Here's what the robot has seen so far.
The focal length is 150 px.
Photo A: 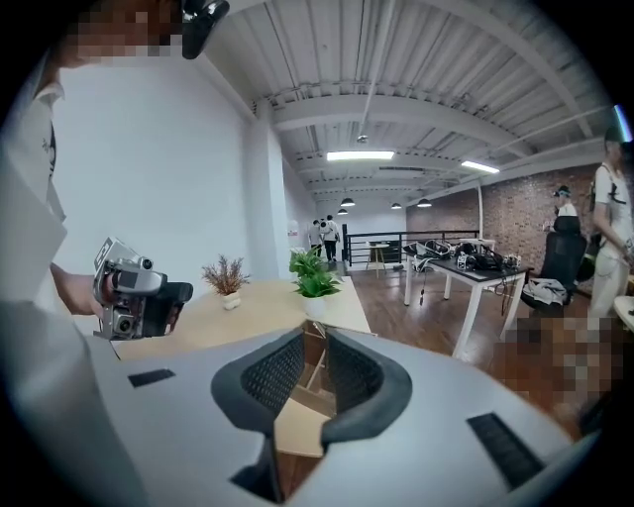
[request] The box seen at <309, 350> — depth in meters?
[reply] I'd estimate 0.34 m.
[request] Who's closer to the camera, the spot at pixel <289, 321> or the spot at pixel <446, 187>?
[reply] the spot at pixel <289, 321>
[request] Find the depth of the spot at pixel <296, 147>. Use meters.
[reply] Approximately 2.73 m.
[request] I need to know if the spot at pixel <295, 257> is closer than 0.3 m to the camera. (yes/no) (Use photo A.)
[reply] No.
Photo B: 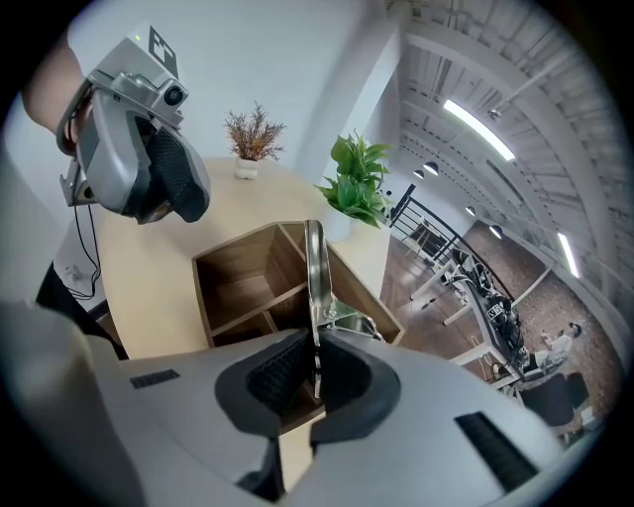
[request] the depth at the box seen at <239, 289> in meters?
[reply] About 0.22 m from the camera.
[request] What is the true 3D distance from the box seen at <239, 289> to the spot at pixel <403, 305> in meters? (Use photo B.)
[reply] Straight line: 1.86 m.
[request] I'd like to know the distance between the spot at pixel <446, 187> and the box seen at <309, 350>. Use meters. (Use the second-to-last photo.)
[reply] roughly 6.35 m
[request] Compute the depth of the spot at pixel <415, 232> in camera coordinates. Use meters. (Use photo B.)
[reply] Estimated at 2.73 m.
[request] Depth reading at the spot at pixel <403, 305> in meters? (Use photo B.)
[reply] Maybe 1.56 m.
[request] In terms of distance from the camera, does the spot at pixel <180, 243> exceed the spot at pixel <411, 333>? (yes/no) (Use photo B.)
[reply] No.
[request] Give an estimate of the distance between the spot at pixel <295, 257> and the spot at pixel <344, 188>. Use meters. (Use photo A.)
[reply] approx 4.77 m
